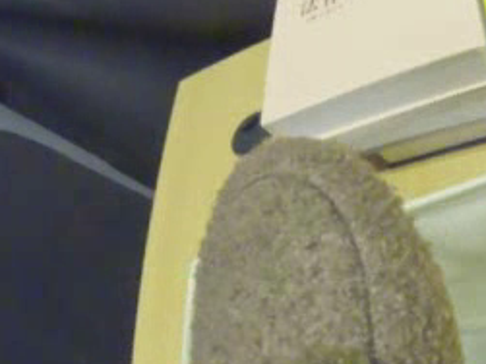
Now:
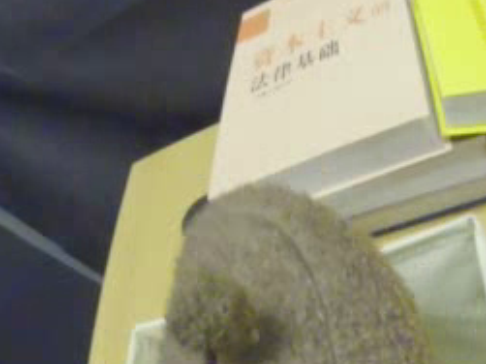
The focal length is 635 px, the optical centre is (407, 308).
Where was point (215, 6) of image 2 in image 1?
out of view
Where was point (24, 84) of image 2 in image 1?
[66, 11]
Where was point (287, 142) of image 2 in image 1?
[340, 66]
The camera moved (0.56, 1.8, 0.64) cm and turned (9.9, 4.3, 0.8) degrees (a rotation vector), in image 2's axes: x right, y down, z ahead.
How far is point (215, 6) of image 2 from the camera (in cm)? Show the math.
Same point in image 1: out of view, so can't triangulate
Depth ≈ 60.3 cm
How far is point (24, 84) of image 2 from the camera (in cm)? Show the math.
Same point in image 1: (66, 11)
Lens distortion: too large to triangulate
Depth ≈ 65.4 cm
